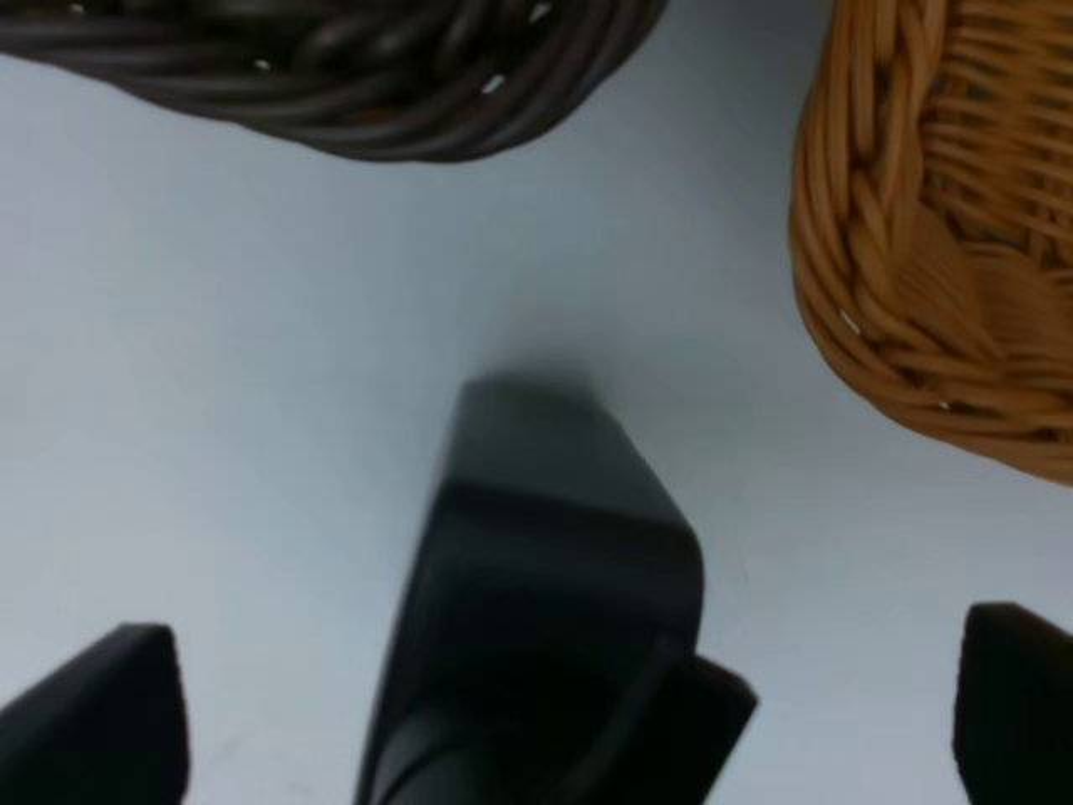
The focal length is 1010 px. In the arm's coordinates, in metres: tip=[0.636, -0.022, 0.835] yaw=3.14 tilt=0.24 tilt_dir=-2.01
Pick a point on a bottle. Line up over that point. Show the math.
Bottle: pixel (537, 572)
Going straight down, the gripper lands at: (574, 667)
Offset right in the image ≈ -0.004 m
Offset up in the image ≈ 0.011 m
Image right, in the arm's axes = (cos(yaw), sin(yaw)) = (cos(3.14), sin(3.14)) = (-1.000, 0.002)
Image up, in the arm's axes = (-sin(yaw), cos(yaw)) = (-0.002, -1.000)
Move = offset right × image right + offset up × image up = -0.004 × (-1.000, 0.002) + 0.011 × (-0.002, -1.000) = (0.004, -0.011) m
Target = tip + move = (0.636, -0.022) + (0.004, -0.011) = (0.640, -0.033) m
Distance to move = √(0.004² + (-0.011)²) = 0.012 m
Lined up before moving (within 0.02 m)? 0.012 < 0.02, so yes
